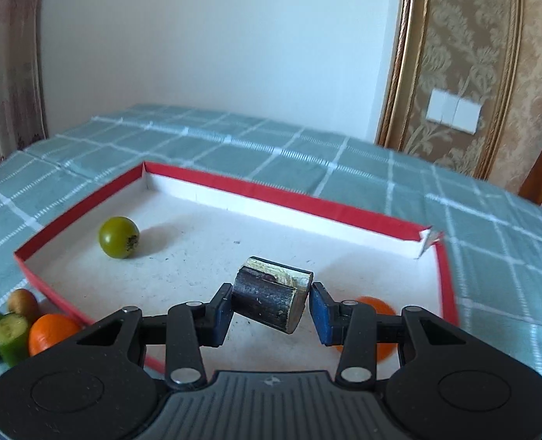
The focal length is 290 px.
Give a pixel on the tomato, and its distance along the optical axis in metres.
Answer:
[118,237], 0.204 metres

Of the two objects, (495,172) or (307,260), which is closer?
(307,260)

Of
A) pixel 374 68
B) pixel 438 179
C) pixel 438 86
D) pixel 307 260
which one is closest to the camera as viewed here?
pixel 307 260

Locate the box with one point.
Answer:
(236, 191)

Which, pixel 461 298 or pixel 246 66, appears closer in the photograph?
pixel 461 298

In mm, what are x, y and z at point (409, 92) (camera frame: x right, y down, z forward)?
(359, -332, 641)

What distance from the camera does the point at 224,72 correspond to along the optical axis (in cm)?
76.2

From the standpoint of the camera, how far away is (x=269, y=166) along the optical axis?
0.401 metres

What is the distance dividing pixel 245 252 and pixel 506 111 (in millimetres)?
895

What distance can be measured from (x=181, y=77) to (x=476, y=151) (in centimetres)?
92.2

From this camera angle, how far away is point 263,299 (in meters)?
0.124

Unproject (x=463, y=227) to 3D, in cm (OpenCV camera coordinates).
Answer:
(25.1, 1.0, 31.9)

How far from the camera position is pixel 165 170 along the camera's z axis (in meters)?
0.302

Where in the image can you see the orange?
(375,308)

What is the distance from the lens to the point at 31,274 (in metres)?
0.149

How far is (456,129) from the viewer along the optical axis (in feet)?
2.214

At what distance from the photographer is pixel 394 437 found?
0.036 meters

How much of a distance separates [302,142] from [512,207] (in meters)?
0.414

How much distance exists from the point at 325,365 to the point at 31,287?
9.37 inches

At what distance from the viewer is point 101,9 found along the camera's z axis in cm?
64.7
